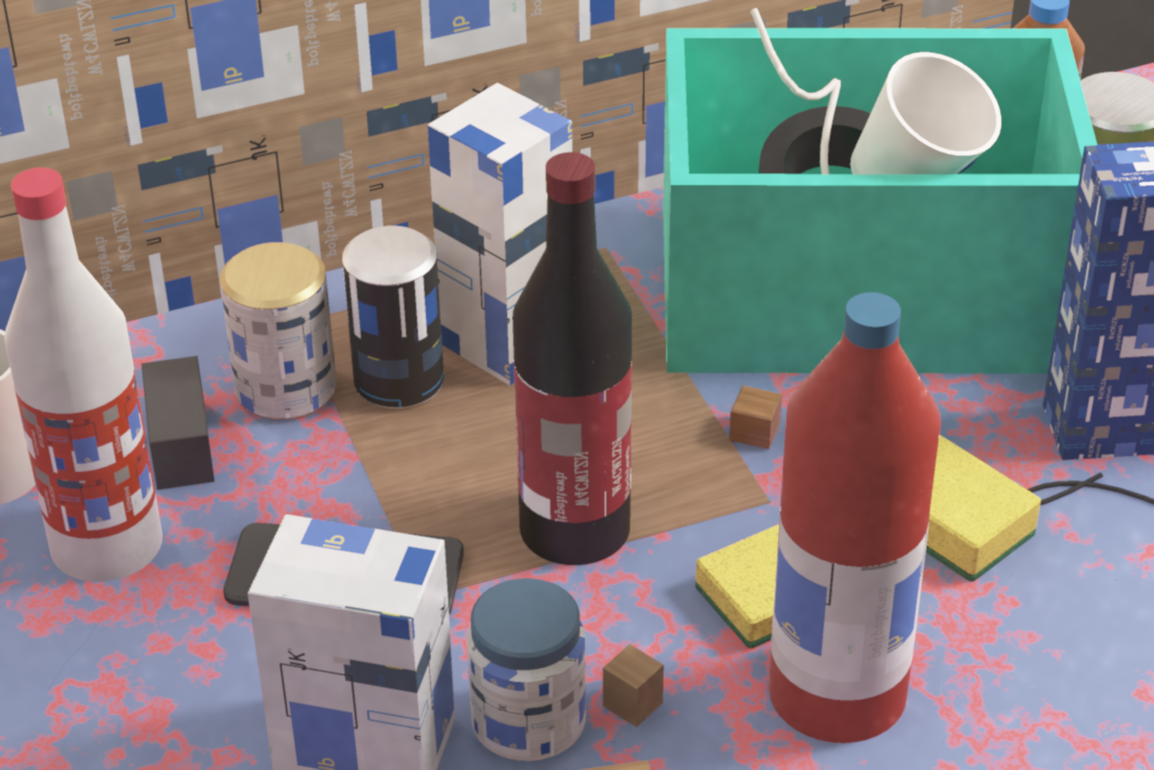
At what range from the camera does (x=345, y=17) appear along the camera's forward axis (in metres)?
2.115

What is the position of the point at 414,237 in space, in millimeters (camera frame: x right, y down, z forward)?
(-115, -104, 1665)

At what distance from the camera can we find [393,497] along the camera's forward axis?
164.1 cm

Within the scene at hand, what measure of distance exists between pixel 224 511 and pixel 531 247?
0.929ft

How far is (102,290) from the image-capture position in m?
1.479

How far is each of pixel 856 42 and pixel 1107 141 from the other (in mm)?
277

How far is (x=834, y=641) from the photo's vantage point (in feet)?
4.633

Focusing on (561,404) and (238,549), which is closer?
(561,404)

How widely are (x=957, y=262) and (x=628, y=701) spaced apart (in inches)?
16.49

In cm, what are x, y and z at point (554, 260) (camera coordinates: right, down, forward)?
(-1.4, -7.7, 145.3)

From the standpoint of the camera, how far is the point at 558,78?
2249 millimetres

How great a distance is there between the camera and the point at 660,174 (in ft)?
7.783

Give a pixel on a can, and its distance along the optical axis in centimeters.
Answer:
(394, 316), 165.1 centimeters

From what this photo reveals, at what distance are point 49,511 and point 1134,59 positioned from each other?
7.056 ft

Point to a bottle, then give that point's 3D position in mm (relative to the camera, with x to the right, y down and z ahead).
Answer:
[852, 532], at (157, 84, 1351)

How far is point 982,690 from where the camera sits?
1.502m

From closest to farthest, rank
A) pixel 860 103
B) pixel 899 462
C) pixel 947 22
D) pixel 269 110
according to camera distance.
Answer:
1. pixel 899 462
2. pixel 860 103
3. pixel 269 110
4. pixel 947 22

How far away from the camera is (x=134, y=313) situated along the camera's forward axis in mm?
2225

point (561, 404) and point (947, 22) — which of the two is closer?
point (561, 404)
